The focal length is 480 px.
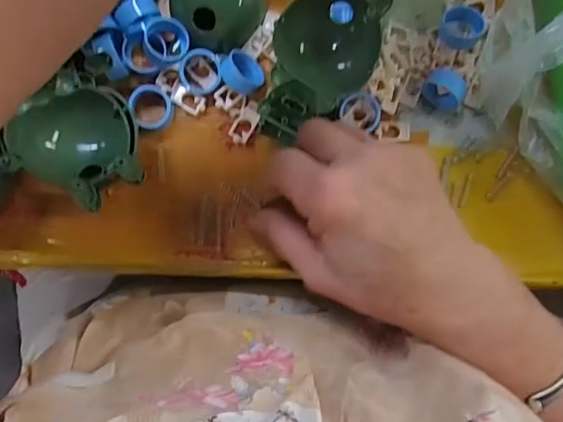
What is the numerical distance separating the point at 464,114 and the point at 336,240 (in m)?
0.146

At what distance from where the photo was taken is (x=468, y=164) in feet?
1.000

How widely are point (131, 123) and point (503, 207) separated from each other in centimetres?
23.9

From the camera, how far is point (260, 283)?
31.6 cm

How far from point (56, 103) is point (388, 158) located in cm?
18.5

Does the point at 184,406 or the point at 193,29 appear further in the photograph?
the point at 193,29

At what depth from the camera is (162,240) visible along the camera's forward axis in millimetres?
300

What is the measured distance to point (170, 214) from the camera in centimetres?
29.7

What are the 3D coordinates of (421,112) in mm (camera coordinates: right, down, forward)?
(91, -63, 309)

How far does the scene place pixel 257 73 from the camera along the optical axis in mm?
300

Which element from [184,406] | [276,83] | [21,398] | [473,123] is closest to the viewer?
[184,406]

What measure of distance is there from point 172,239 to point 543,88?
243mm

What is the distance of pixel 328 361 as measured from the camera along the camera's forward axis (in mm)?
254

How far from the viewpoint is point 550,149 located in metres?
0.284

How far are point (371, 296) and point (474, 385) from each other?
5.8 cm

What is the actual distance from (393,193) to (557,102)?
0.445 feet

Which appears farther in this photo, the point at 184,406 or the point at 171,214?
the point at 171,214

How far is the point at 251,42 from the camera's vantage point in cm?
30.2

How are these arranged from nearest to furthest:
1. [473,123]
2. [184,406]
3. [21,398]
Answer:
[184,406] < [21,398] < [473,123]

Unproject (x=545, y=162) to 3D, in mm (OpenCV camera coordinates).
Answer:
(159, -29, 288)

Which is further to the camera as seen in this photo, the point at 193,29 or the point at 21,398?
the point at 193,29

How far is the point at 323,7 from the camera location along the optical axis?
0.907 ft

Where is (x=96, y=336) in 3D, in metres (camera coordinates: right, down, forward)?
(-0.114, 0.077, 0.295)
